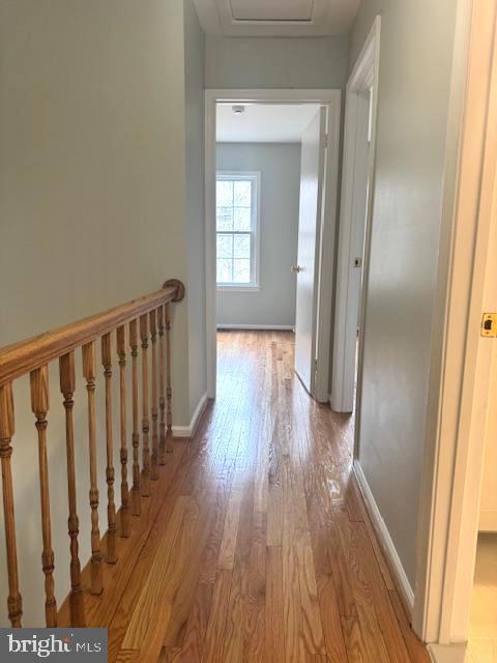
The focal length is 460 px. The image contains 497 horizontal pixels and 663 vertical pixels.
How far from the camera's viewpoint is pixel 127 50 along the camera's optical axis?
2455mm

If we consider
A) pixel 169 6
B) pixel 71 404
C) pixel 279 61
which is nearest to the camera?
pixel 71 404

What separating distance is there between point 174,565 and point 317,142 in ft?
9.55

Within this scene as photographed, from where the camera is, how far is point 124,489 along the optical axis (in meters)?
1.82

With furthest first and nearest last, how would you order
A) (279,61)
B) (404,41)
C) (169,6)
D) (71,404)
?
(279,61) → (169,6) → (404,41) → (71,404)

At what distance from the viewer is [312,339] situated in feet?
11.6

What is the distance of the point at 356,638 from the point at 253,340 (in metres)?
4.52

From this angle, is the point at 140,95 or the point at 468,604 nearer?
the point at 468,604

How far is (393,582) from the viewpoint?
160 centimetres

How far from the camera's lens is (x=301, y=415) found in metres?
3.21

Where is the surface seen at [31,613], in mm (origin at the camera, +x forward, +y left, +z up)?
(2236, 1050, -1366)

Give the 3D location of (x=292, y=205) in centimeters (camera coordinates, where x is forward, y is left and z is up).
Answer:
(621, -59, 169)

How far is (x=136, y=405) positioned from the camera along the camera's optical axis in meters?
1.91

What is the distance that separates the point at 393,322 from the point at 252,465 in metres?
1.17

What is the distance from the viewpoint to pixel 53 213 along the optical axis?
2.61 meters

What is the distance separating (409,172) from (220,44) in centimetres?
212

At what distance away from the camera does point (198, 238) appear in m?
3.00

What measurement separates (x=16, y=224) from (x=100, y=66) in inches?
38.7

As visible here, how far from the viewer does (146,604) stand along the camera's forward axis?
58.6 inches

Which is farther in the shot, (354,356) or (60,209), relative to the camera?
(354,356)

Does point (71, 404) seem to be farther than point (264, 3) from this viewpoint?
No

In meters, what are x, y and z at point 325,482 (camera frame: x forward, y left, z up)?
(2.31, -0.39, -0.75)

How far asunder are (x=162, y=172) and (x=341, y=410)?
6.52 feet
